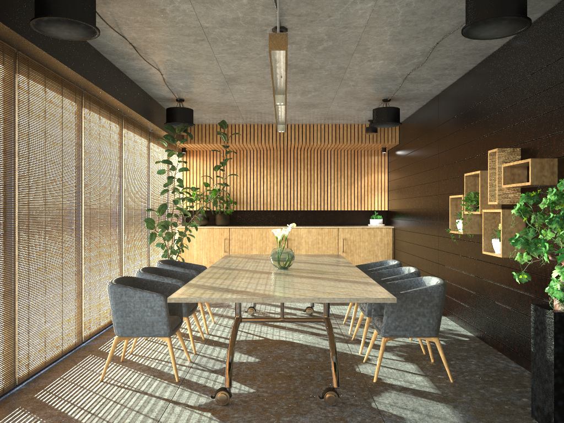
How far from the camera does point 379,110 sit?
806 cm

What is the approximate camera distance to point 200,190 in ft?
38.2

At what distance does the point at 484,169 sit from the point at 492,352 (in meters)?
2.17

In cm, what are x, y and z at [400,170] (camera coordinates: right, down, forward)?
(252, -87, 1036)

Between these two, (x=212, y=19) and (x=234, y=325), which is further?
(x=212, y=19)

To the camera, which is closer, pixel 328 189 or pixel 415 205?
pixel 415 205

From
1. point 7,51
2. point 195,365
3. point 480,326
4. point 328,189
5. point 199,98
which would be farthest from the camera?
point 328,189

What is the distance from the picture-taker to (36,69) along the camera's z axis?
15.7 feet

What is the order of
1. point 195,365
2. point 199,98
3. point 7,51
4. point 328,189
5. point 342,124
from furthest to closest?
point 328,189
point 342,124
point 199,98
point 195,365
point 7,51

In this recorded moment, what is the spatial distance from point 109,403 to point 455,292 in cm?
494

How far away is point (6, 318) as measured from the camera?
427 centimetres

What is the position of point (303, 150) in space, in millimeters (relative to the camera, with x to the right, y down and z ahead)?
(500, -1448, 11516)

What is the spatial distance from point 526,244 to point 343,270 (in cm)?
247

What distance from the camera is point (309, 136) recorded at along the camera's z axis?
1072 cm

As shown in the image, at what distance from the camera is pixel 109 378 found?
4.71m

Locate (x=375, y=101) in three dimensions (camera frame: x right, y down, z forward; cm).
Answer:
(160, -188, 832)

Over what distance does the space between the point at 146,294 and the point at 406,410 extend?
251 cm

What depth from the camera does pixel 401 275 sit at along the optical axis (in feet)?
18.1

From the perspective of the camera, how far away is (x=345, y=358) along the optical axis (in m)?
5.34

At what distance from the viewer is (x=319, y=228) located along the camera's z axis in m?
11.0

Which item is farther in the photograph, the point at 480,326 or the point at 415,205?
the point at 415,205

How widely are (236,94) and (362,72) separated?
2.20m

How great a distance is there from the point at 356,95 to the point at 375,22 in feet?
10.1
